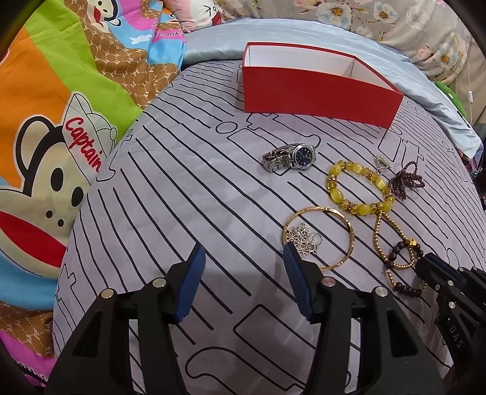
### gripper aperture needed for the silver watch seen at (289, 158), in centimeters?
~2.4 centimeters

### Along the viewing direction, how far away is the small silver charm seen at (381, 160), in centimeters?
~17.7 centimeters

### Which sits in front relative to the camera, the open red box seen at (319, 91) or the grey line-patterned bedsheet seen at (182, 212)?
The grey line-patterned bedsheet

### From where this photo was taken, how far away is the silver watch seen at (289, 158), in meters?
~0.171 meters

